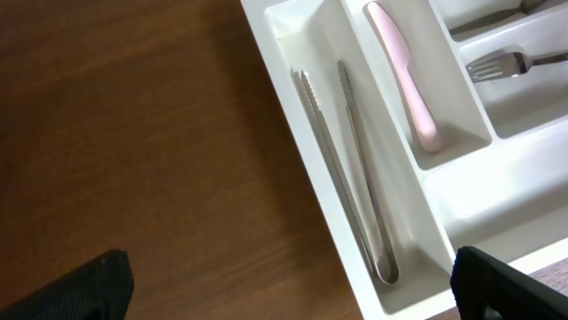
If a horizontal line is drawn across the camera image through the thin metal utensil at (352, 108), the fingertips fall below it.
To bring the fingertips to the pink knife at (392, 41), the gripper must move 0.107m to the right, 0.012m up and 0.313m forward.
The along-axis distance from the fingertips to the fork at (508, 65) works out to 0.295m.
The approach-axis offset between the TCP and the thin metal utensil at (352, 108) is 0.269m.
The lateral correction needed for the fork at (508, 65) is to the right.
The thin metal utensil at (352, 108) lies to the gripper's right.
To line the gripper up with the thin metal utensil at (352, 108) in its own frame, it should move 0.061m to the right and 0.050m down.
